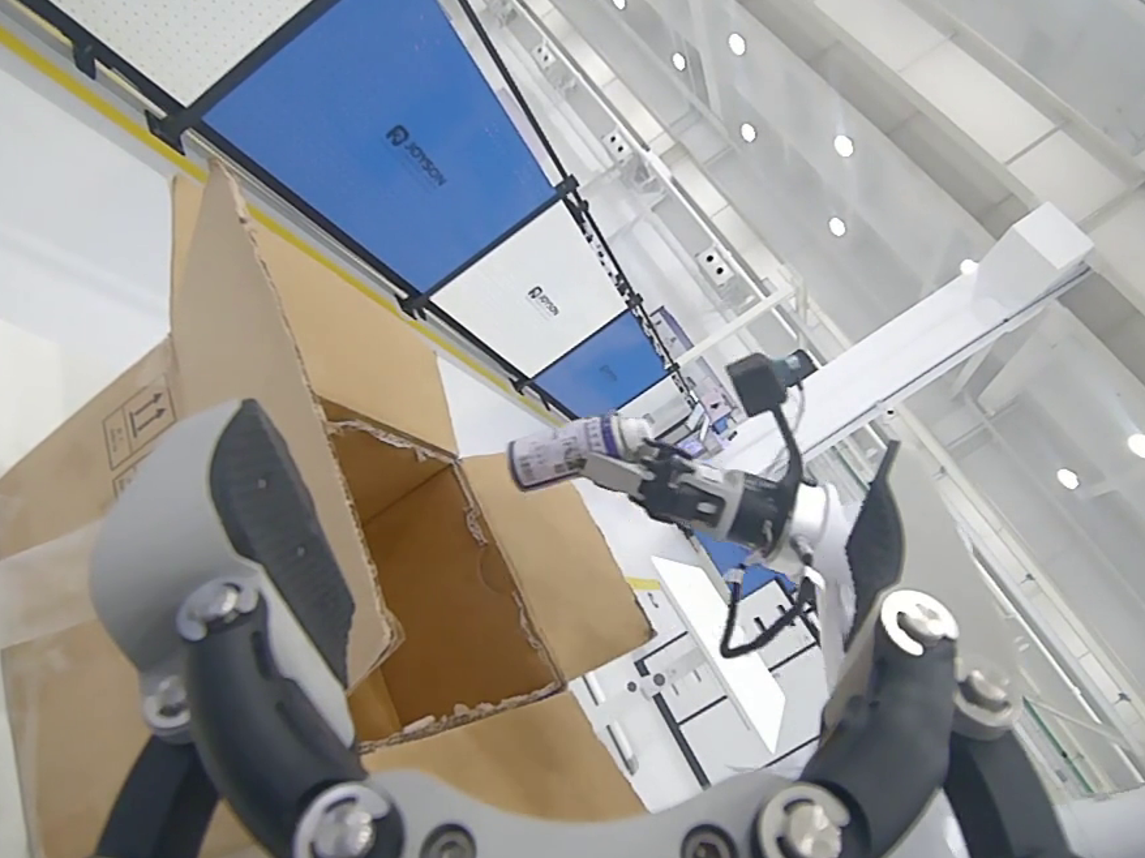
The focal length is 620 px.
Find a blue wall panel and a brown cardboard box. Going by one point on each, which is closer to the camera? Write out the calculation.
Blue wall panel: at (381, 136), depth ≈ 243.9 cm
Brown cardboard box: at (121, 438), depth ≈ 30.5 cm
Compare the depths: 30.5 < 243.9
Closer: brown cardboard box
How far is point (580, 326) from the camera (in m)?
4.066
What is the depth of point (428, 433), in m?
0.569
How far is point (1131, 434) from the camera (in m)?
4.966
